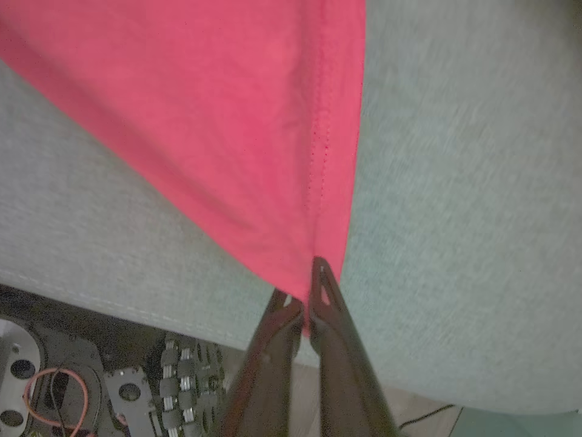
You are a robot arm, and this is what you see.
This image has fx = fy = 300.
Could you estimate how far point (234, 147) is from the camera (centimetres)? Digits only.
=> 13.3
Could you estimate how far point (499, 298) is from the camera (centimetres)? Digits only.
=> 16.8
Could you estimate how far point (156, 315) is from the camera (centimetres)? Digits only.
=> 15.1
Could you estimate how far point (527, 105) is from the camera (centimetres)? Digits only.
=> 15.4
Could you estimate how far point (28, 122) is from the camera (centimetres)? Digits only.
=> 12.7
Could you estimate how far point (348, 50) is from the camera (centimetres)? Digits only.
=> 13.0
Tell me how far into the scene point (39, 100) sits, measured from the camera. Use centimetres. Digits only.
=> 12.4
